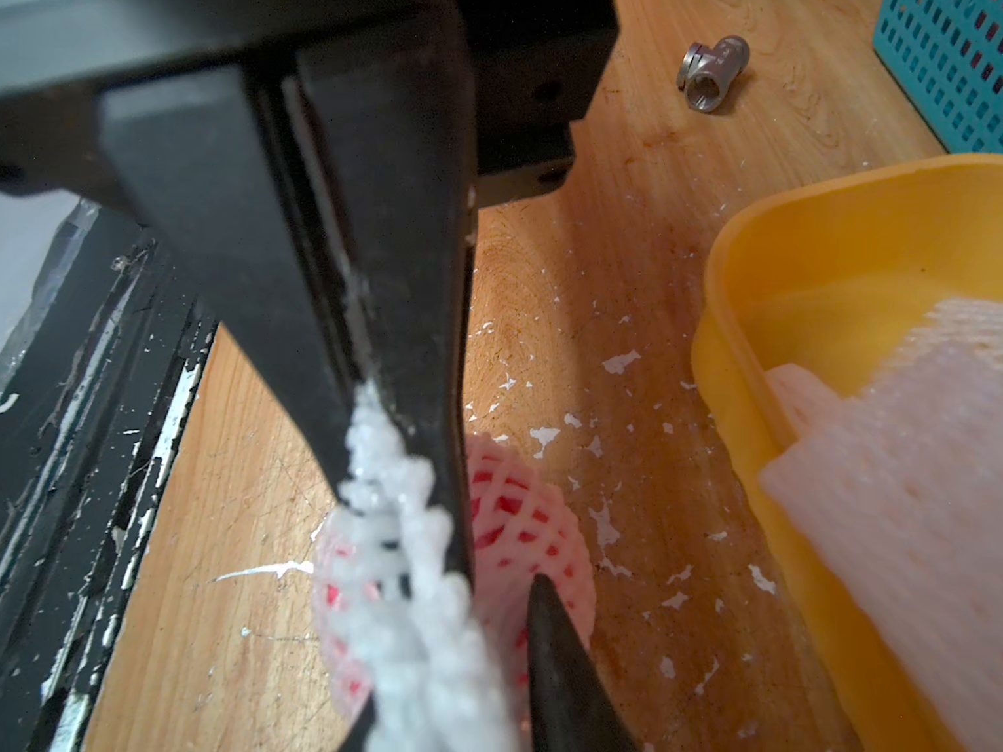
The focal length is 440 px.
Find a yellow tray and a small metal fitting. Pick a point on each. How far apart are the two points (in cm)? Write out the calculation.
Yellow tray: pixel (829, 267), depth ≈ 20.3 cm
Small metal fitting: pixel (711, 68), depth ≈ 27.7 cm
Difference in the image plane ≈ 13.1 cm
Depth difference = 27.7 - 20.3 = 7.4 cm
Distance = sqrt(difference in the image plane^2 + depth difference^2) = sqrt(13.1^2 + 7.4^2) = 15.0 cm
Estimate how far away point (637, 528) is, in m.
0.184
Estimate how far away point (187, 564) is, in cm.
20.4
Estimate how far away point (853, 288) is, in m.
0.210
